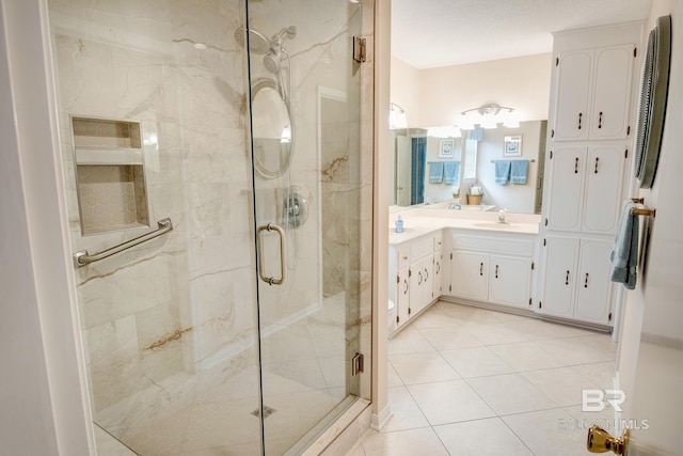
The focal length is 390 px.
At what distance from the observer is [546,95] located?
380cm

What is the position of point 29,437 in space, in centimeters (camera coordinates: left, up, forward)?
(29, -19, 36)

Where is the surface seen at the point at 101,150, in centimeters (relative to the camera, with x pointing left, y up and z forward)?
(113, 37, 182)

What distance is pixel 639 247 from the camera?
178cm

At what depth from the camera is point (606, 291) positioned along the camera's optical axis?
3271mm

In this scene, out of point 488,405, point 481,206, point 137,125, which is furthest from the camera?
point 481,206

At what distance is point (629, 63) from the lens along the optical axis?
9.87 feet

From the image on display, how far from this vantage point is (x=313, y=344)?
213cm

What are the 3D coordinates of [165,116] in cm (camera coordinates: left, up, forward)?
(95, 60, 209)

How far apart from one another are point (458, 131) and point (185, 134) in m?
3.02

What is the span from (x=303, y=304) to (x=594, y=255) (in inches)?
103

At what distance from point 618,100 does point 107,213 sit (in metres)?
3.68

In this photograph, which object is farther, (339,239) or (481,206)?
(481,206)

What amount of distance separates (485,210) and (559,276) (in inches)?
42.3

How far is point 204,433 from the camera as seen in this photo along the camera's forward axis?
2049mm

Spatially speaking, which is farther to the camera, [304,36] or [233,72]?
[233,72]

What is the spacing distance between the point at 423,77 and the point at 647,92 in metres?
2.89

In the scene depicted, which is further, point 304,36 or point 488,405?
point 488,405

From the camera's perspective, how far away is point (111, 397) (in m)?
1.95

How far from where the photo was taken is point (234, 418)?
2.12m

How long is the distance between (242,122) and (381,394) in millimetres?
1832

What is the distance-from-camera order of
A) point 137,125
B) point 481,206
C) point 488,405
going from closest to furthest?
1. point 137,125
2. point 488,405
3. point 481,206

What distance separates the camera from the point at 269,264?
2.03m
